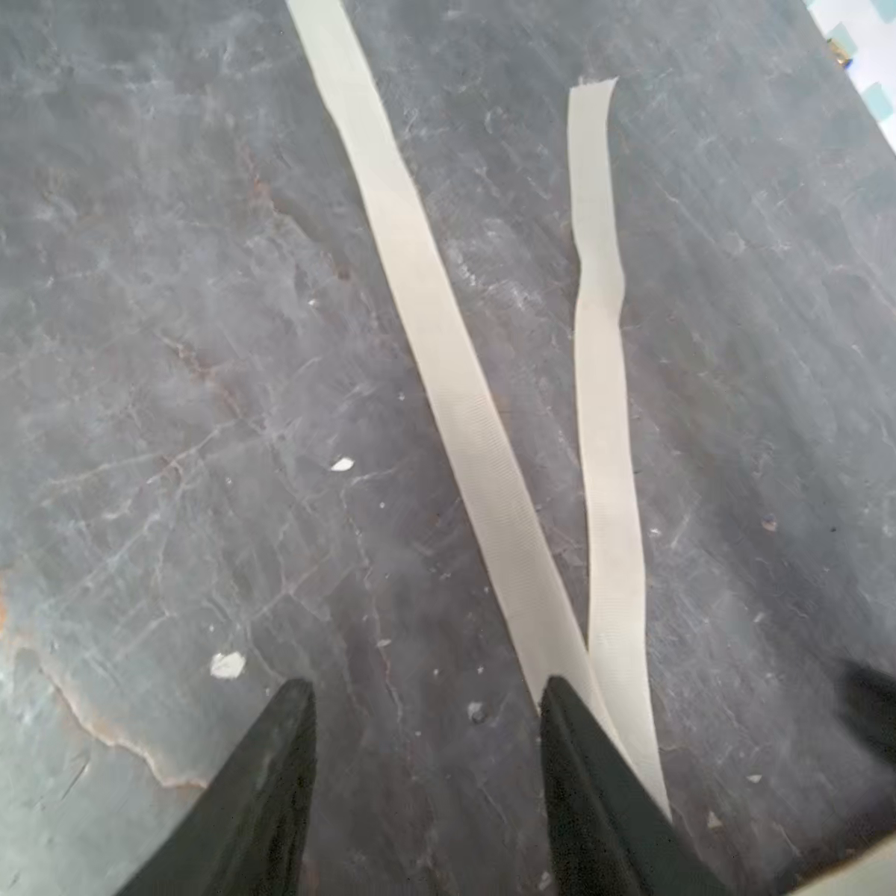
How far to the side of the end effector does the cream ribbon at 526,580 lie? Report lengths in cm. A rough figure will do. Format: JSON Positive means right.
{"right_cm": 4}
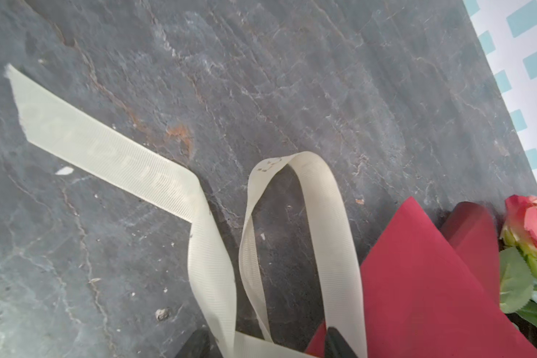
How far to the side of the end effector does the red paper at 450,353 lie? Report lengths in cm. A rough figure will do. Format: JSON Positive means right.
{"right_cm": 12}
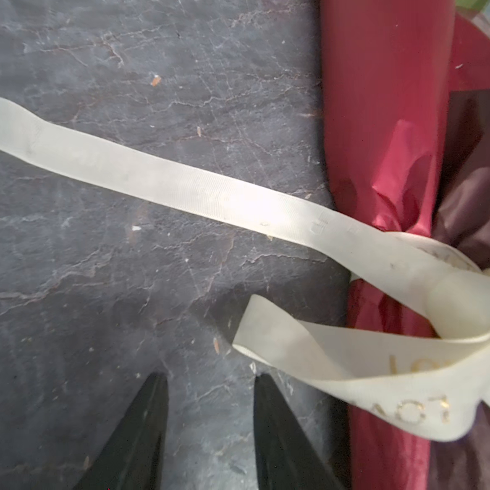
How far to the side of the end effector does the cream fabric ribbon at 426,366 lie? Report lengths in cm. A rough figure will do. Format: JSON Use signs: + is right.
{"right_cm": 7}
